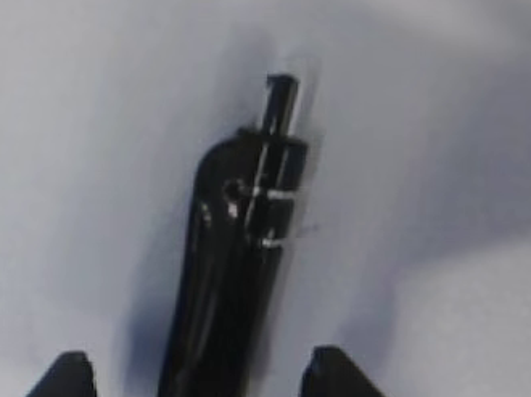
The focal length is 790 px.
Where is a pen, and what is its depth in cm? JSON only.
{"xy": [250, 174], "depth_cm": 11.7}
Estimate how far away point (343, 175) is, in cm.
12.4
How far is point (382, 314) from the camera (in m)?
0.13
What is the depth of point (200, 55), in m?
0.12
